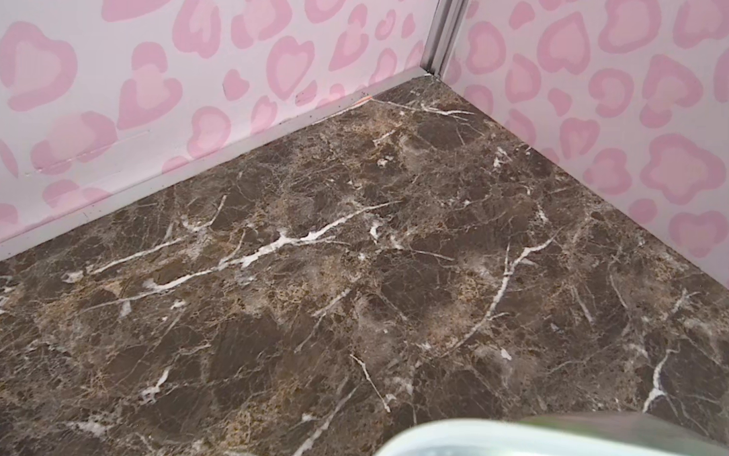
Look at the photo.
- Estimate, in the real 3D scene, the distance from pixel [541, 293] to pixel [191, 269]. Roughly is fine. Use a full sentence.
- The distance of pixel [541, 293] from pixel [191, 269] is about 0.35 m.
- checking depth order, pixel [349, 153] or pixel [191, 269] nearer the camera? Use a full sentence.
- Pixel [349, 153] and pixel [191, 269] differ in depth, and the closer of them is pixel [191, 269].
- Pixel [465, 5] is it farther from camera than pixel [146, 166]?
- yes
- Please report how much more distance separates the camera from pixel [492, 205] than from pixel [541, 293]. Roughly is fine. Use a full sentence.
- Relative to pixel [541, 293], pixel [492, 205] is further back by 0.07 m.
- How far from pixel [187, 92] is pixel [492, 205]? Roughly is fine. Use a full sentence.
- Measured in 3D, the distance from pixel [492, 205] to pixel [187, 92] is 0.36 m.
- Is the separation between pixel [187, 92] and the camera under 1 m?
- yes
